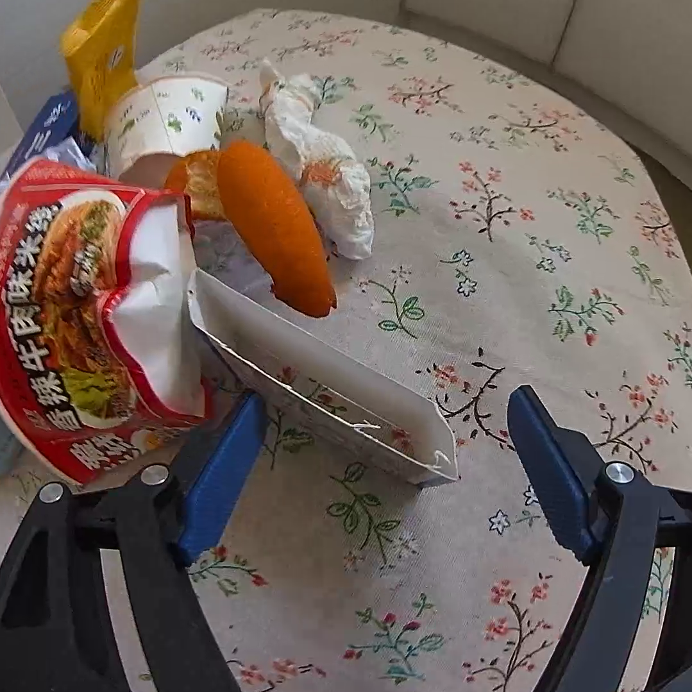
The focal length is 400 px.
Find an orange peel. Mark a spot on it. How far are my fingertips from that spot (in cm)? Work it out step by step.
Where the fingertips would meet: pixel (390, 403), depth ≈ 12.9 cm
Orange peel: pixel (274, 223), depth ≈ 12.9 cm
Forward = object depth - fingertip depth = 12.9 - 12.9 = 0.0 cm
Right of the fingertips ≈ -3.9 cm
Down from the fingertips ≈ -6.0 cm
Distance = √(forward² + right² + down²) = √(0.0² + (-3.9)² + (-6.0)²) = 7.2 cm
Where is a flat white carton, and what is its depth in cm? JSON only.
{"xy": [325, 377], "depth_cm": 11.5}
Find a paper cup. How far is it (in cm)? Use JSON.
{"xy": [165, 120], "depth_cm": 16.6}
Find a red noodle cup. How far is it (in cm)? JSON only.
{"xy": [75, 306], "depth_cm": 9.4}
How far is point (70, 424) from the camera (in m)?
0.101
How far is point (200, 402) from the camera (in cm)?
13.6
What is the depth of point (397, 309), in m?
0.182
